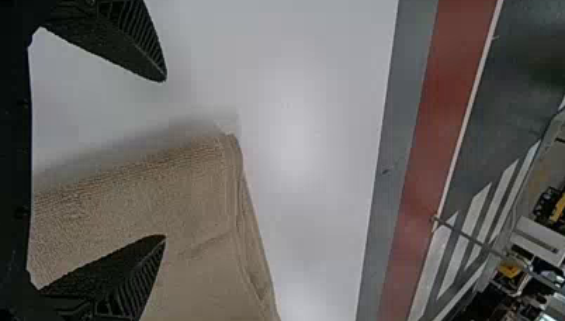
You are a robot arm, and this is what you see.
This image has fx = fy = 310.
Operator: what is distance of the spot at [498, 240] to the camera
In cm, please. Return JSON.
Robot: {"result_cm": 602.7}
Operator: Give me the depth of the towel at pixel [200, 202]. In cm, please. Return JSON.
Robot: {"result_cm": 29.7}
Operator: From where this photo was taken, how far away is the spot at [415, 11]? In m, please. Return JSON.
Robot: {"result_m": 1.670}
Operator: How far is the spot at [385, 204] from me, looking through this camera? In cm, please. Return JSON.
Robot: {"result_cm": 242.3}
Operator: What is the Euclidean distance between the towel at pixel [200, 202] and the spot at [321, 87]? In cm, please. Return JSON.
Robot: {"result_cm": 18.0}
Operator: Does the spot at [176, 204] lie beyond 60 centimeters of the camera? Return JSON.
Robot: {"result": false}
